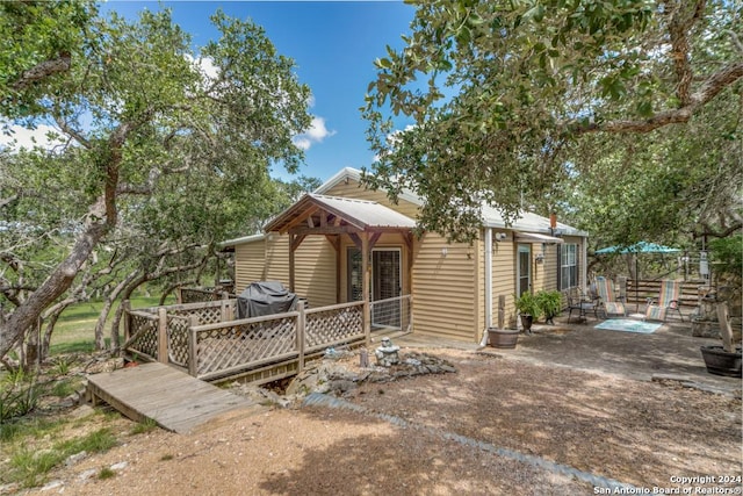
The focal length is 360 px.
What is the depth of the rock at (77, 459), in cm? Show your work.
Edges: (64, 463), (87, 454)
Real span ~ 23.4 cm
Span in pixels = sqrt((87 - 64)**2 + (463 - 454)**2) = 25 px
Depth = focal length * real span / span in pixels = 360 * 23.4 / 25 = 337.0 cm
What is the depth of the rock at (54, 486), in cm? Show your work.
Edges: (40, 489), (62, 489)
Real span ~ 18.3 cm
Span in pixels = 62 - 40 = 22 px
Depth = focal length * real span / span in pixels = 360 * 18.3 / 22 = 299.5 cm
